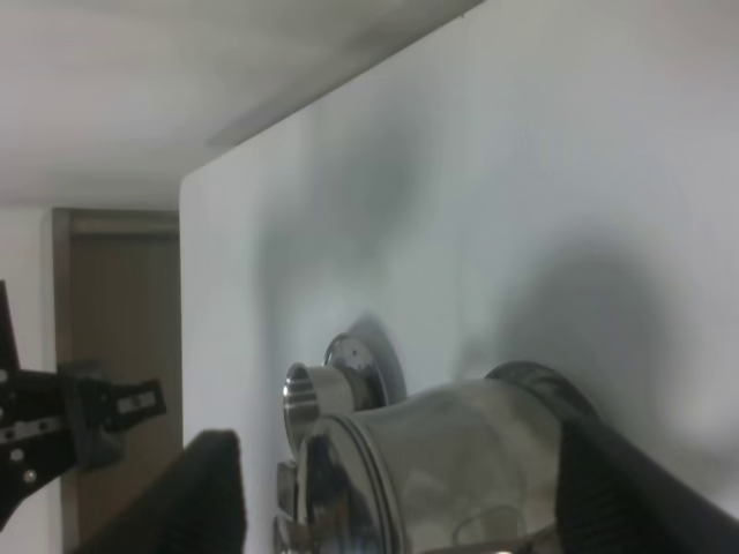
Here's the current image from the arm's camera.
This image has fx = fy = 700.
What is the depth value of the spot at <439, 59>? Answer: Roughly 34.6 centimetres from the viewpoint.
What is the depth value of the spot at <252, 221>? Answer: Roughly 61.7 centimetres from the viewpoint.
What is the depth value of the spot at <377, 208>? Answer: Roughly 40.5 centimetres from the viewpoint.
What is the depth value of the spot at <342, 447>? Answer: Roughly 21.5 centimetres from the viewpoint.
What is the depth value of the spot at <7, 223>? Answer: Roughly 91.8 centimetres from the viewpoint.
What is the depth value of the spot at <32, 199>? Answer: Roughly 88.3 centimetres from the viewpoint.
